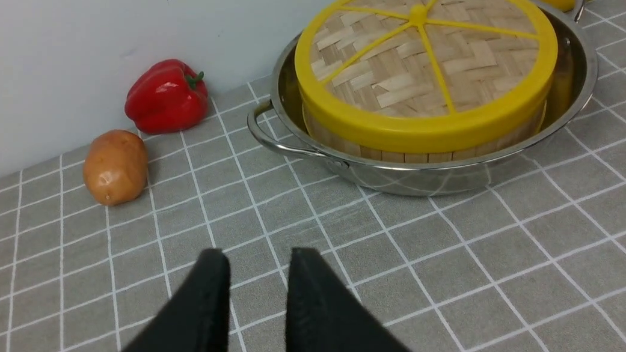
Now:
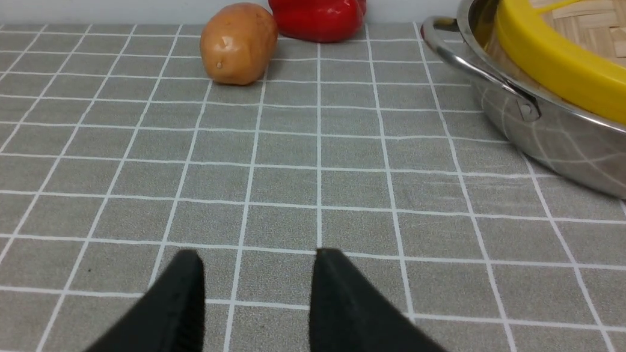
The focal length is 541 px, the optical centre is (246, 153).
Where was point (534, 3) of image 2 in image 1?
[318, 76]
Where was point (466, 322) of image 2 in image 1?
hidden
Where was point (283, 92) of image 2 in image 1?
[168, 192]
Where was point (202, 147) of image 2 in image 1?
[121, 273]
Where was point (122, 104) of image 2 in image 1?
[40, 258]
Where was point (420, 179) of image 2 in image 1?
[291, 233]
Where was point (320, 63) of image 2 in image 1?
[187, 151]
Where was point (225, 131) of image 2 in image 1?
[134, 250]
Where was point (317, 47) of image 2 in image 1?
[181, 135]
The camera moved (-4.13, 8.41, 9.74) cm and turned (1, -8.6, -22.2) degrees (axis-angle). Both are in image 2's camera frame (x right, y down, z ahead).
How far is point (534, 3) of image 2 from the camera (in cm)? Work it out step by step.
In image 1: (318, 76)
Lens distortion: small
Corrected for the turn = (318, 76) rotated by (-1, 8.6, 22.2) degrees = (424, 133)
Parallax in y = 133 - 3 = 130 px
Pixels from centre = 133 - 153 = -20 px
Depth = (focal length * move down - pixels from centre * move ahead) / parallax = (541 * 8.41 - (-20) * 9.74) / 130 = (4549.81 - (-194.8)) / 130 = 4744.61 / 130 = 36.5 cm
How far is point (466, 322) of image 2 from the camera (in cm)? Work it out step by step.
In image 1: hidden, so can't triangulate
Depth: about 28.2 cm
